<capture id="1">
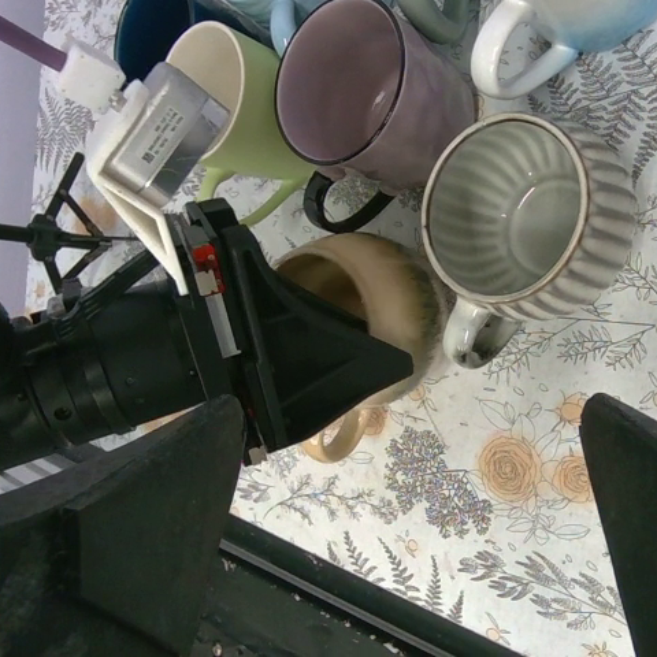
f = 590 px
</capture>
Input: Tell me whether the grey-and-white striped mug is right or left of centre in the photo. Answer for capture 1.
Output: right
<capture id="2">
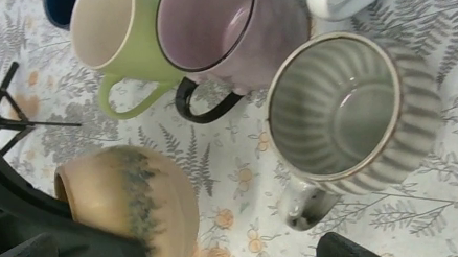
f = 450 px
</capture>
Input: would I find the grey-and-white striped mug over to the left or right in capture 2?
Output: right
